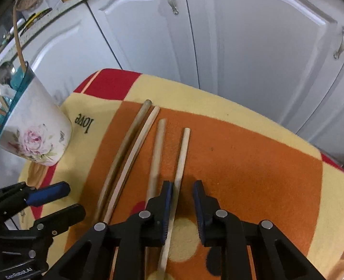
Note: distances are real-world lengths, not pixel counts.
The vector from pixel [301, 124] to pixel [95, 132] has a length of 62.0 centimetres.
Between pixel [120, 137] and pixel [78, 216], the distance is 10.1 centimetres.
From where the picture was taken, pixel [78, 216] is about 10.3 centimetres away.
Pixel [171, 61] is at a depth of 52.5 centimetres.
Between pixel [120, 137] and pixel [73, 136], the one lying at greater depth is pixel [73, 136].
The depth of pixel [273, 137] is 12.4 centimetres.
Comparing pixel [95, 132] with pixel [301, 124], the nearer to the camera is pixel [95, 132].
